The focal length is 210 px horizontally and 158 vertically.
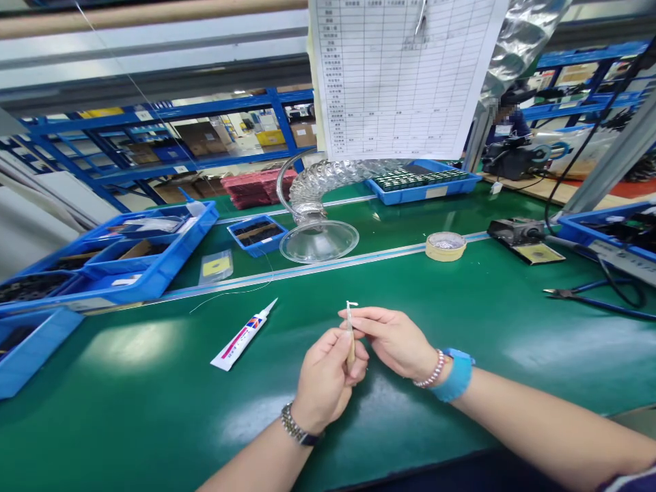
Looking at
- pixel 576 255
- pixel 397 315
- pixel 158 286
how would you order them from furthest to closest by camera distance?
pixel 158 286 > pixel 576 255 > pixel 397 315

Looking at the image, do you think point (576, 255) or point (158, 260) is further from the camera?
point (158, 260)

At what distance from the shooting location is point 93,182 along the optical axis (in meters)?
2.383

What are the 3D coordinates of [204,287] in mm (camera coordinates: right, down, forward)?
(-293, 133, 543)

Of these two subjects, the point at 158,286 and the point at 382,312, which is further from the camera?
the point at 158,286

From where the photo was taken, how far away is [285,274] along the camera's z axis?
53.0cm

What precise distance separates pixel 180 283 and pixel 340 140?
1.918ft

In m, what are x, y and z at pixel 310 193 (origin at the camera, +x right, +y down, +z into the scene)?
(-0.039, -0.171, 0.533)

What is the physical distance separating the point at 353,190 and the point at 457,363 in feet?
3.421

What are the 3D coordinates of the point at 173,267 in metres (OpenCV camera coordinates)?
(-0.399, 0.075, 0.594)

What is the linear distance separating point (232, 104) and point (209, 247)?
5.734 ft

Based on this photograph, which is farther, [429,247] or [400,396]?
[429,247]

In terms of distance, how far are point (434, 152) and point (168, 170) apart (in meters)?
2.679

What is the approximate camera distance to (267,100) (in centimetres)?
173.9

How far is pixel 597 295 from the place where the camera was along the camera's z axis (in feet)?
1.081

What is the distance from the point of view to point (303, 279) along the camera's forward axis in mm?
505

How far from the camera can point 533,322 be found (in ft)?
1.036

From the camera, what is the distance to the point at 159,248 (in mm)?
712

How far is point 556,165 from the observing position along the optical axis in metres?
0.730

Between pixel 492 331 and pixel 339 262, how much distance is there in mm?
342

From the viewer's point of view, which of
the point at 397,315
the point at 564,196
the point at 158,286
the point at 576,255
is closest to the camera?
the point at 397,315

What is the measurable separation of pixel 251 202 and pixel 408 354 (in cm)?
93.5

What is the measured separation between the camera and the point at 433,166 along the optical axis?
973 mm
